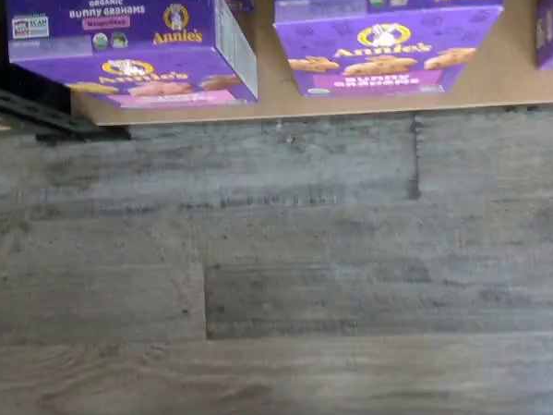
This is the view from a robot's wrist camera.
depth to the point at (x=142, y=128):
64.0cm
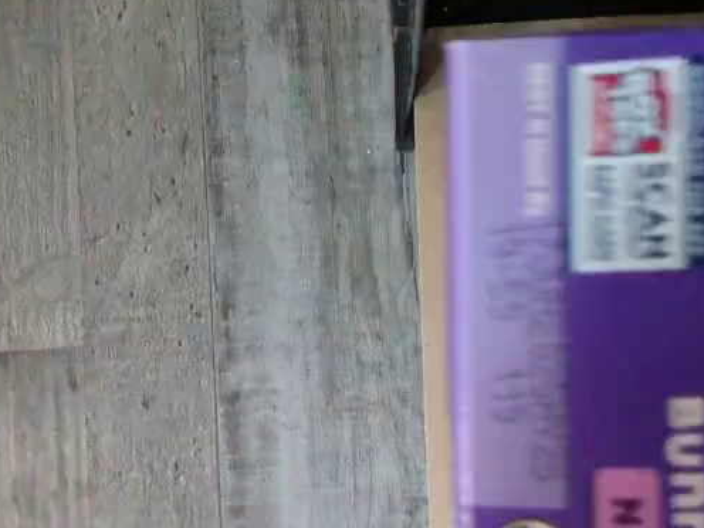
depth to the point at (x=155, y=131):
37.8cm
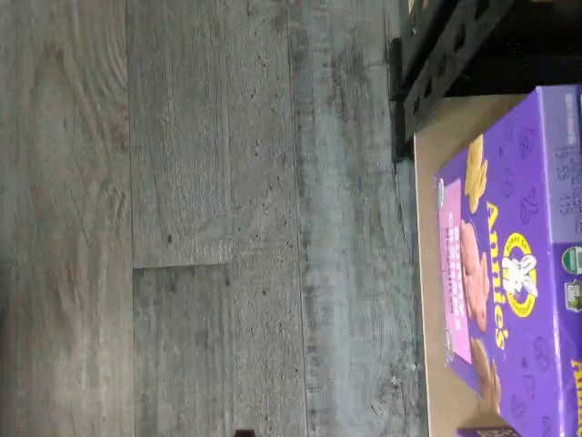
depth to the point at (x=202, y=344):
45.8cm
